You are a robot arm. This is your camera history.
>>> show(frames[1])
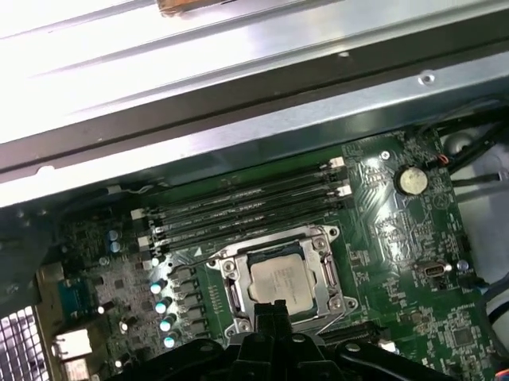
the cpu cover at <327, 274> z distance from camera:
23 cm
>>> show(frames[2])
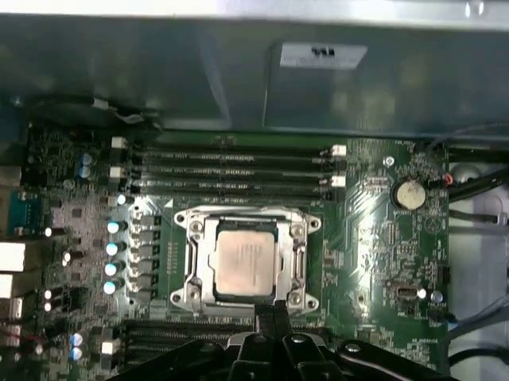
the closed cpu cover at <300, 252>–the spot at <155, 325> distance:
11 cm
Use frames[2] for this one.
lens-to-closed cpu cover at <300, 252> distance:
22 cm
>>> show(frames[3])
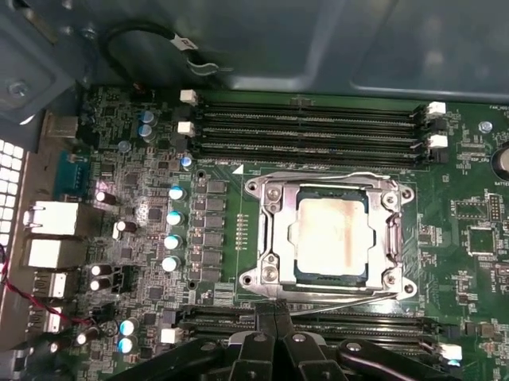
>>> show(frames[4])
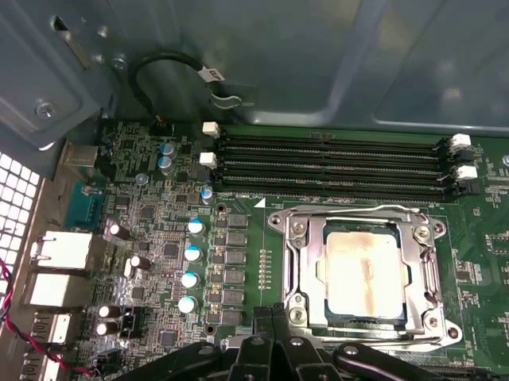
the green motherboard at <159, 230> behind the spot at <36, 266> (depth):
3 cm
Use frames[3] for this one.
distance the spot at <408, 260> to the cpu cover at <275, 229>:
8 cm
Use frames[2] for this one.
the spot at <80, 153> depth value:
23 cm
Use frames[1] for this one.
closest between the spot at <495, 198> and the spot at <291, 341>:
the spot at <291, 341>
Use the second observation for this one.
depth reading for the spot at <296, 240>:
22 cm
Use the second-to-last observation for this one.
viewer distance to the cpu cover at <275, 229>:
18 cm
